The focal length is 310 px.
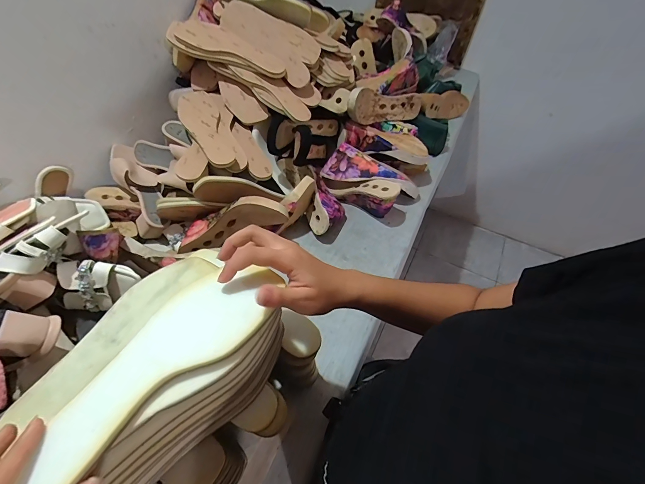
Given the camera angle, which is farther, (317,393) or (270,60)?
(270,60)

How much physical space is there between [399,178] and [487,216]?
122.5 cm

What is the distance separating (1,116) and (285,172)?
54.0 centimetres

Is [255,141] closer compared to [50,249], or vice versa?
[50,249]

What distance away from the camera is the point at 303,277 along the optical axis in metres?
0.293

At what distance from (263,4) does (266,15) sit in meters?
0.022

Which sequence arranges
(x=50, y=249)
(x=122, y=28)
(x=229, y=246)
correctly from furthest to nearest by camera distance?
(x=122, y=28)
(x=50, y=249)
(x=229, y=246)

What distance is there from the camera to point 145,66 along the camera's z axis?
2.423ft

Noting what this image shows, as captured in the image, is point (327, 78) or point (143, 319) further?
point (327, 78)

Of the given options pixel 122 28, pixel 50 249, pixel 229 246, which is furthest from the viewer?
pixel 122 28

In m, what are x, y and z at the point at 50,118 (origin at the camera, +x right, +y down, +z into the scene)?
(-0.543, -0.245, 0.623)

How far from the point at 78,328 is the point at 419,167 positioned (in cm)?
79.6

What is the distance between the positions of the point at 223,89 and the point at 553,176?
162.5 cm

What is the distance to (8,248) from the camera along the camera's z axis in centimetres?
44.5

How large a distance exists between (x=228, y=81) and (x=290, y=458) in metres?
0.763

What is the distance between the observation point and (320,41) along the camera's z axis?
0.758 metres

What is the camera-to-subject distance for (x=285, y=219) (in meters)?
0.631

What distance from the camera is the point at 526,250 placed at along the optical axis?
165.9 cm

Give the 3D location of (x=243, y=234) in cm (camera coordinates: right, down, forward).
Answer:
(-7.9, -0.8, 31.1)

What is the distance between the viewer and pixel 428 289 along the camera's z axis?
0.377m

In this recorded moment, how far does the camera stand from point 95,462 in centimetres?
22.8

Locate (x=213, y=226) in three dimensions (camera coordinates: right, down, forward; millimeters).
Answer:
(-218, -31, 626)

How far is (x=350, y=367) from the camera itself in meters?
0.543
